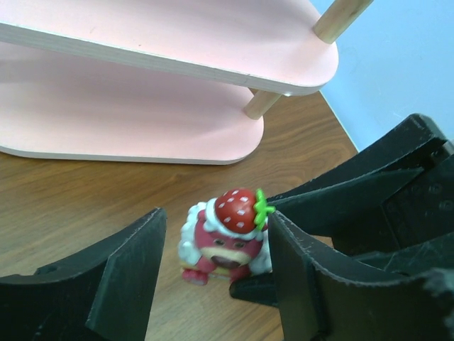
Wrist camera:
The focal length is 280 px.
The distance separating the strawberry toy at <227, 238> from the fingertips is 2.4 centimeters.
